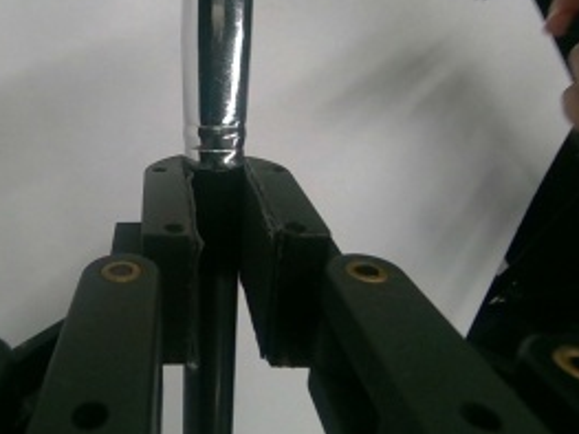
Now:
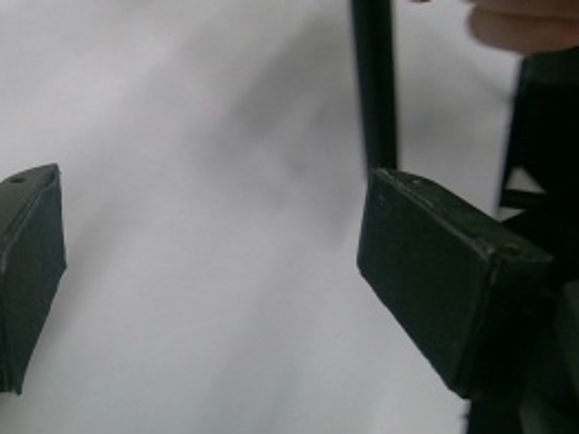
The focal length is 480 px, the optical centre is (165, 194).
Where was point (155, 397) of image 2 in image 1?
hidden
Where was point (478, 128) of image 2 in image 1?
[487, 226]
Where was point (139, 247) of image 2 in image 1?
hidden
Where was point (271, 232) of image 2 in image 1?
hidden
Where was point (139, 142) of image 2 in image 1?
hidden
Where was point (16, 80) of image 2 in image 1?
[109, 65]
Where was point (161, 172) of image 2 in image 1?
hidden
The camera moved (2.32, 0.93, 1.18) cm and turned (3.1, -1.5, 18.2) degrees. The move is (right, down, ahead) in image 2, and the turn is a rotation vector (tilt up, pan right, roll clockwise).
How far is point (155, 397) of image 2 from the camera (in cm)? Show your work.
In image 1: hidden, so can't triangulate
Depth by eye ≈ 13.9 cm
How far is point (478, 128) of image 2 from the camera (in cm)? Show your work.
In image 1: (487, 226)
Lens distortion: small
Corrected for the turn = (487, 226) rotated by (-3.1, 1.5, -18.2) degrees = (503, 146)
Disparity in x = 503 − 478 = 25 px
Pixels from centre = 503 − 165 = 338 px
Depth = (focal length × move right − pixels from centre × move ahead) / disparity = (480 × 2.32 − 338 × 1.18) / 25 = (1113.6 − 398.84) / 25 = 714.76 / 25 = 28.6 cm
